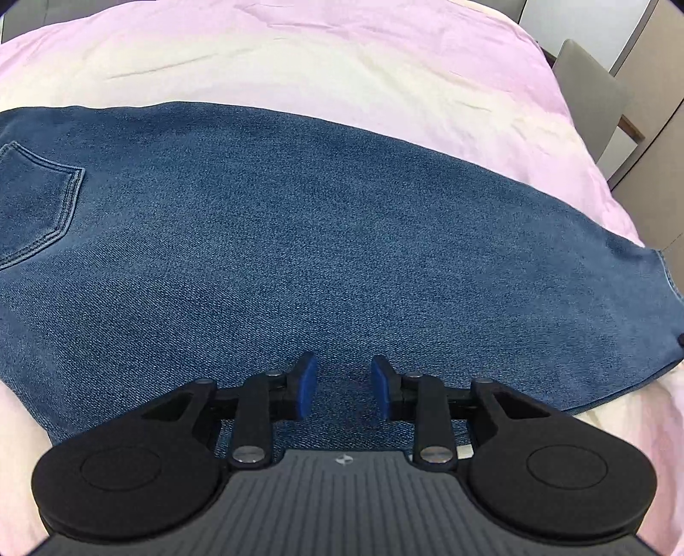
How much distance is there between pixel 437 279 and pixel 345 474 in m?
0.170

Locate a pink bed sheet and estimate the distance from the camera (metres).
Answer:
(299, 56), 0.334 metres

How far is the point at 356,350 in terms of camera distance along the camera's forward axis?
0.545ft

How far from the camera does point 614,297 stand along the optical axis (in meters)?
0.260

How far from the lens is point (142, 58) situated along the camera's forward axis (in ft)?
0.896

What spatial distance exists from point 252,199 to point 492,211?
207 mm

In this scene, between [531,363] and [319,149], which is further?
[319,149]

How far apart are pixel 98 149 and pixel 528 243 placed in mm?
374

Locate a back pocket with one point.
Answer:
[34,201]

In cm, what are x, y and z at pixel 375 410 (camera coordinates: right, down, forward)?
(1.6, 6.1, 14.5)

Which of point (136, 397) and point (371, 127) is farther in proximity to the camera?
point (371, 127)

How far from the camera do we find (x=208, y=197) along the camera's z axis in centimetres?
18.6

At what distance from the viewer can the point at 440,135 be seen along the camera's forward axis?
30.8cm

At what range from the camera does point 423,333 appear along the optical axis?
0.184m

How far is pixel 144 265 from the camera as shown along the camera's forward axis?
14.8 cm

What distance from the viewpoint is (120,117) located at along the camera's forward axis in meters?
0.192

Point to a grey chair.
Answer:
(594,99)

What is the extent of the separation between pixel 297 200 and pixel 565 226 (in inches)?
11.37

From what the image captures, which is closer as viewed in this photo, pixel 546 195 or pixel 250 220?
pixel 250 220

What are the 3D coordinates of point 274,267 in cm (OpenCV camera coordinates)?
(-3.9, -1.0, 17.8)
